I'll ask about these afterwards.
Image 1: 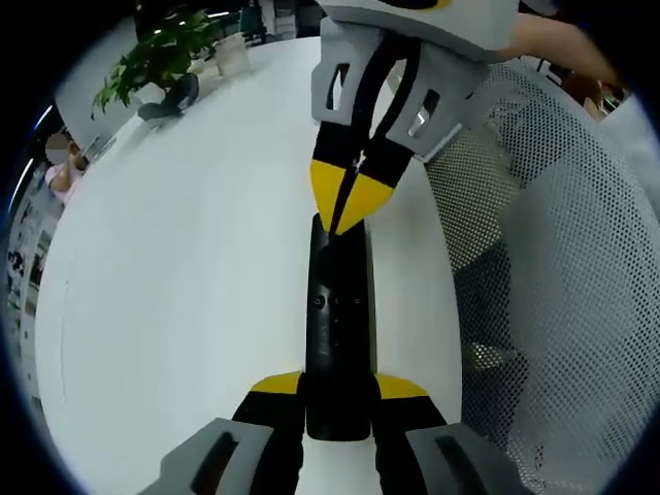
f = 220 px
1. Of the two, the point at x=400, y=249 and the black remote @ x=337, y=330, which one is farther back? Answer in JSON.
{"result": "point at x=400, y=249"}
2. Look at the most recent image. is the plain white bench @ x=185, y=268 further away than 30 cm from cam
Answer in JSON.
{"result": false}
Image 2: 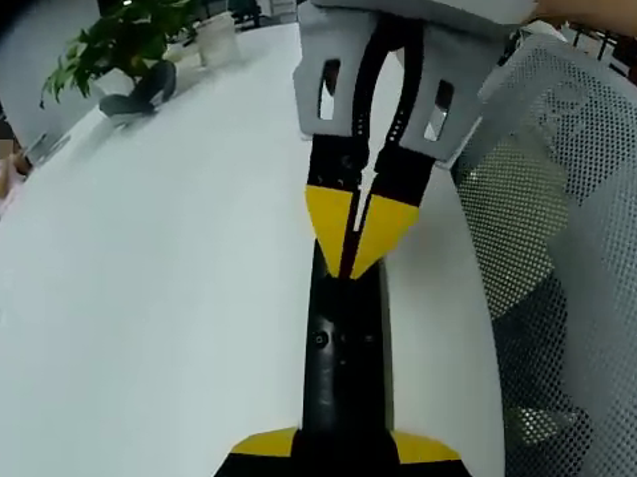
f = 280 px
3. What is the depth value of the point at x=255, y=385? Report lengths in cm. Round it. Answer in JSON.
{"result_cm": 13}
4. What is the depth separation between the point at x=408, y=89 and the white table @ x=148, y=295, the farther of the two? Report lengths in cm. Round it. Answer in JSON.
{"result_cm": 7}
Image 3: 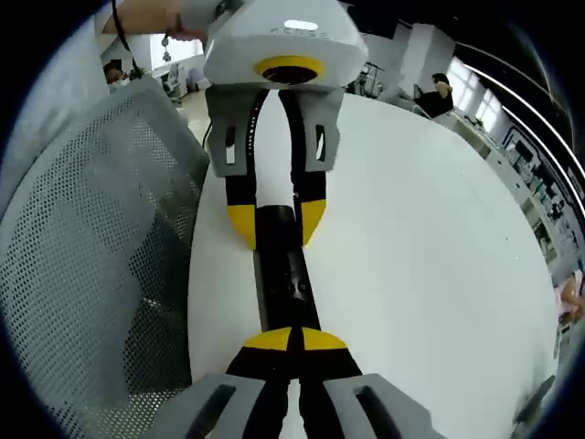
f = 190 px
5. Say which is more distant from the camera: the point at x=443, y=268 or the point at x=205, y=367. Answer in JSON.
{"result": "point at x=443, y=268"}
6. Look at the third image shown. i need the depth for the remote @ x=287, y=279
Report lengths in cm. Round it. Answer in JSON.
{"result_cm": 15}
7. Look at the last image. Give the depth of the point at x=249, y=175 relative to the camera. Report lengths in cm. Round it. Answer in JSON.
{"result_cm": 14}
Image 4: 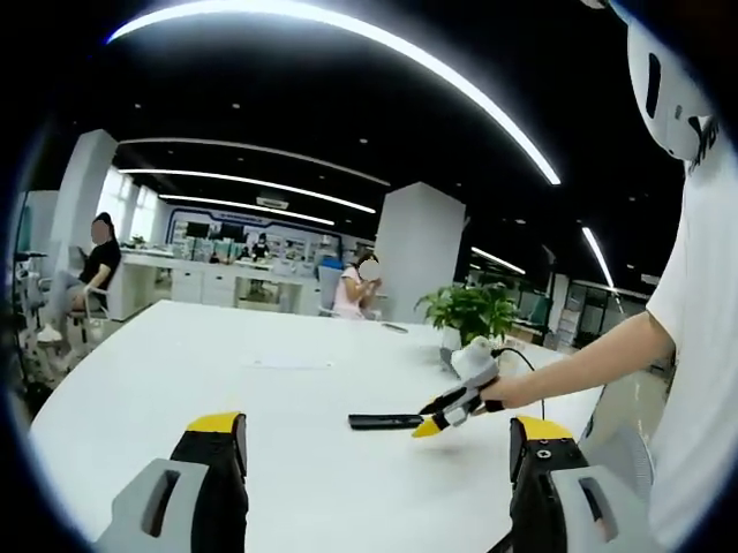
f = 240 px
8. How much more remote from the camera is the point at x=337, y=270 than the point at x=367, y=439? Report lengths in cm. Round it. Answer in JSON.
{"result_cm": 165}
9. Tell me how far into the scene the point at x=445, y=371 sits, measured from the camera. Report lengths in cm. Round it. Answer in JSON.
{"result_cm": 77}
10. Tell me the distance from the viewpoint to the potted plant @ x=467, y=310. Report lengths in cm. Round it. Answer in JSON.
{"result_cm": 82}
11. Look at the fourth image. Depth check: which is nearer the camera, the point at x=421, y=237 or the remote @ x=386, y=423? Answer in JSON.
{"result": "remote @ x=386, y=423"}
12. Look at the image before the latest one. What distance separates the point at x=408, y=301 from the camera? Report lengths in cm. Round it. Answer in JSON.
{"result_cm": 16}
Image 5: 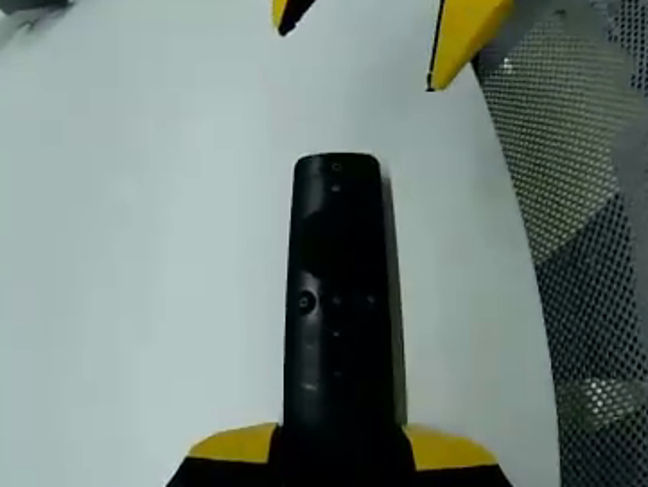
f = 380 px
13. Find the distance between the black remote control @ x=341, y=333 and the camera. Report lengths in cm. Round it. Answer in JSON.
{"result_cm": 13}
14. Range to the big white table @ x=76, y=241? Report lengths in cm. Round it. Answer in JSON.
{"result_cm": 18}
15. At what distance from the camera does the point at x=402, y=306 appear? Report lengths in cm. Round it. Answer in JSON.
{"result_cm": 15}
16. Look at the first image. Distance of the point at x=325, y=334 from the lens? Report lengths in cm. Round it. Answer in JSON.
{"result_cm": 12}
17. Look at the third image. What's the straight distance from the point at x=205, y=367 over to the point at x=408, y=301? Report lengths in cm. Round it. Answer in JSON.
{"result_cm": 19}
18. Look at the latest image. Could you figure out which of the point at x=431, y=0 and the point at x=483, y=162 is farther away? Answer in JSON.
{"result": "point at x=431, y=0"}
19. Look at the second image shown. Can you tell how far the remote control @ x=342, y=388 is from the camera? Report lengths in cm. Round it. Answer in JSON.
{"result_cm": 11}
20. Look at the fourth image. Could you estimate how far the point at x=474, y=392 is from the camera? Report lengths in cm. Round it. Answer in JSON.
{"result_cm": 35}
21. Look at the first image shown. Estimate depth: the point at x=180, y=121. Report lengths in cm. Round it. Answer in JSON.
{"result_cm": 29}
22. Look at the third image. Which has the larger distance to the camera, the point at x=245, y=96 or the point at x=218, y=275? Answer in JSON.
{"result": "point at x=218, y=275"}
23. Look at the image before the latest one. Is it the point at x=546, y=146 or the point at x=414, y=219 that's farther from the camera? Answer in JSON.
{"result": "point at x=414, y=219"}
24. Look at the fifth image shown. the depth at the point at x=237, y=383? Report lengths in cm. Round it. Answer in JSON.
{"result_cm": 14}
